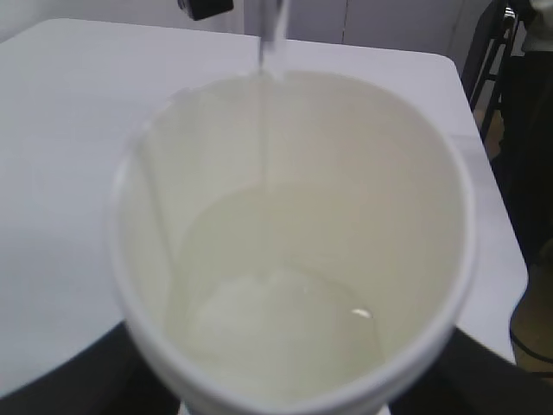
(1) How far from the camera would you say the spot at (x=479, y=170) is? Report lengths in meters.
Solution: 0.366 meters
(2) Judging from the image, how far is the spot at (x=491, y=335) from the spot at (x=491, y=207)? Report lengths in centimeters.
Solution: 12.0 centimeters
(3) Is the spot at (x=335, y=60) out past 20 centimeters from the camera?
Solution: Yes
